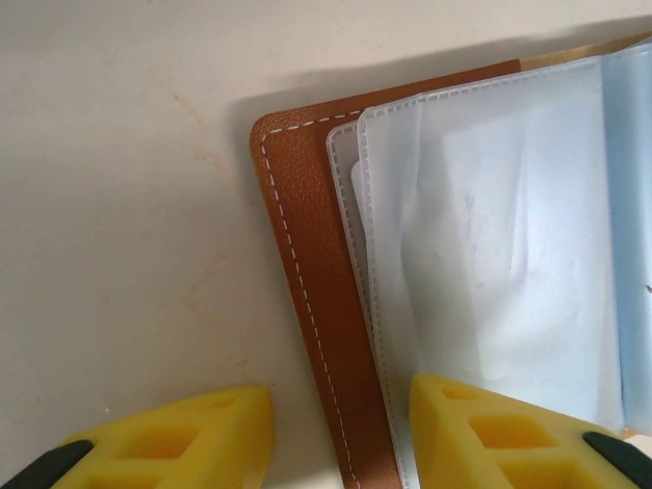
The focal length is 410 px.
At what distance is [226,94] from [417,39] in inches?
1.56

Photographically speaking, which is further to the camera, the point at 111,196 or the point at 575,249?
the point at 575,249

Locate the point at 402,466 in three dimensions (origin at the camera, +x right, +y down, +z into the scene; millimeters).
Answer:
(18, 52, 95)

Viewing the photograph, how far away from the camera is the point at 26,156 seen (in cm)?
7.0

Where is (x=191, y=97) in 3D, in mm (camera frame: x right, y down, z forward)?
(-24, -27, 74)

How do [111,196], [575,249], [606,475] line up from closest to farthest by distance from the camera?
1. [606,475]
2. [111,196]
3. [575,249]

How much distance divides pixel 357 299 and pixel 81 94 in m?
0.063

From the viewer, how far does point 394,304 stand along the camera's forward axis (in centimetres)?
8.5

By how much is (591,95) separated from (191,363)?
0.103 meters

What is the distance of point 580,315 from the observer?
99mm

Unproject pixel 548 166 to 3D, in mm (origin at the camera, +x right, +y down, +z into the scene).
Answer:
(49, -17, 89)

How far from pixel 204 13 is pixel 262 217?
38mm

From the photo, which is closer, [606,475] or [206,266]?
[606,475]

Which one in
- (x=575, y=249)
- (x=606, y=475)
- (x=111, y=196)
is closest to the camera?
(x=606, y=475)

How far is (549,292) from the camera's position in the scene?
0.095 m

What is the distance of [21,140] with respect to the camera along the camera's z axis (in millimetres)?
69

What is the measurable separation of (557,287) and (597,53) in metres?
0.053

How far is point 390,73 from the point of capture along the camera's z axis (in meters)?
0.081

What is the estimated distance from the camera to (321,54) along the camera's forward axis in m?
0.078

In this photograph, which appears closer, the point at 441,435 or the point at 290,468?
the point at 441,435

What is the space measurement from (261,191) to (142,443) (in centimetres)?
4.8

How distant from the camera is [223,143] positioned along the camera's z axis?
0.077 meters

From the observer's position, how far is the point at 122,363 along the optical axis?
8.0cm
